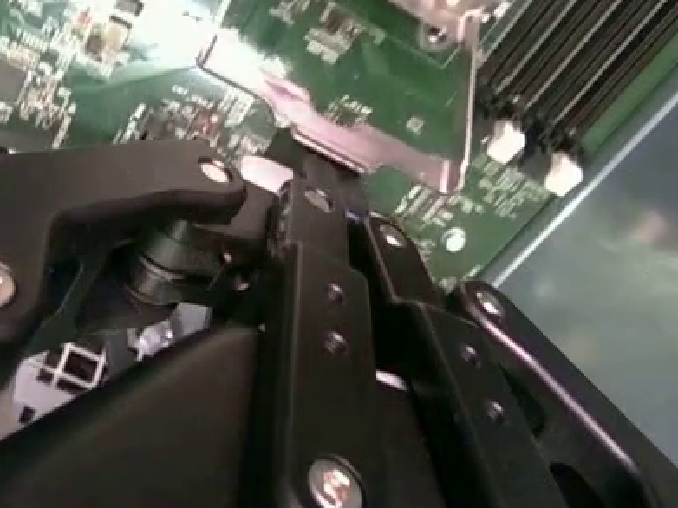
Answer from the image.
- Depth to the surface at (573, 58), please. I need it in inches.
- The camera is 7.6 in from the surface at (573, 58).
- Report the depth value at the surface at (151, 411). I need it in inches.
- That's 2.9 in.
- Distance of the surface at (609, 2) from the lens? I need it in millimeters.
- 184 mm from the camera.
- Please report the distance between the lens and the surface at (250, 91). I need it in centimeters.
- 19.2 cm.
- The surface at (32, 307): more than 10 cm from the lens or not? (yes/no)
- No.
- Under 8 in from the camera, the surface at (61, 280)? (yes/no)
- Yes.
